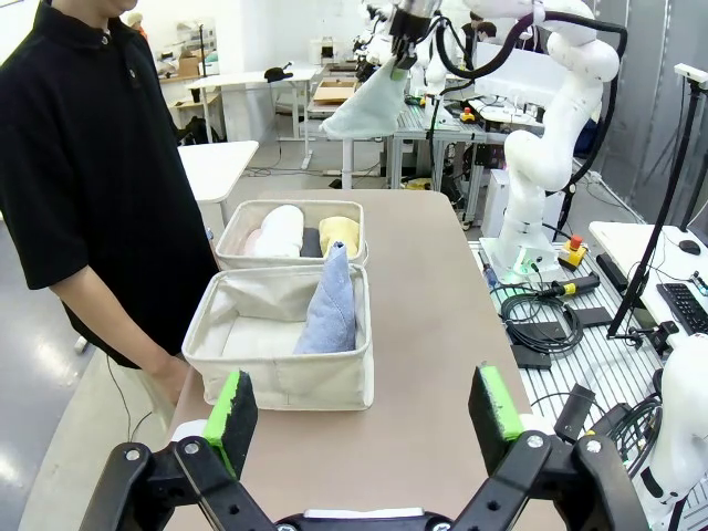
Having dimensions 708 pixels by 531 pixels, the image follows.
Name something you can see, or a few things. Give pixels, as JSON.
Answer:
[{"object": "pink roll", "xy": [252, 240]}]

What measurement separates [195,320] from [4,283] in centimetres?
281.9

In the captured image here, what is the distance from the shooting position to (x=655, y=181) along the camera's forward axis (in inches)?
115.71

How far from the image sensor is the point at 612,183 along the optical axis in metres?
3.59

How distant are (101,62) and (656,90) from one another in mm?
4054

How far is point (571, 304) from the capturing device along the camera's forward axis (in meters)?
1.02

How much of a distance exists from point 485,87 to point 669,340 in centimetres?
213.1

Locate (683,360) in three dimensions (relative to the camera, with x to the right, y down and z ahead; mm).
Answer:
(449, 121, 402)

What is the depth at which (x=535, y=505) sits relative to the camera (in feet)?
1.53

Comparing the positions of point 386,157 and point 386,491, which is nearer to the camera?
point 386,491

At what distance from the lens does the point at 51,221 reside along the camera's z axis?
44.9 cm

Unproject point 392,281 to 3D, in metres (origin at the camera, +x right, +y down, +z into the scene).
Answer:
(0.087, 0.024, 0.877)

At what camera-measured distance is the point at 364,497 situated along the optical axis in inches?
19.51

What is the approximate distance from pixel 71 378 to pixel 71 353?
0.19 metres

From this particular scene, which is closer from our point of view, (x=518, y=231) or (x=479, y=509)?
(x=479, y=509)

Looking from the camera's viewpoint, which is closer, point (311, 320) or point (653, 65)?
point (311, 320)

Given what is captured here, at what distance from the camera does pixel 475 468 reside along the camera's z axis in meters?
0.53

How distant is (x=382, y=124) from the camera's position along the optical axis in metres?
0.91
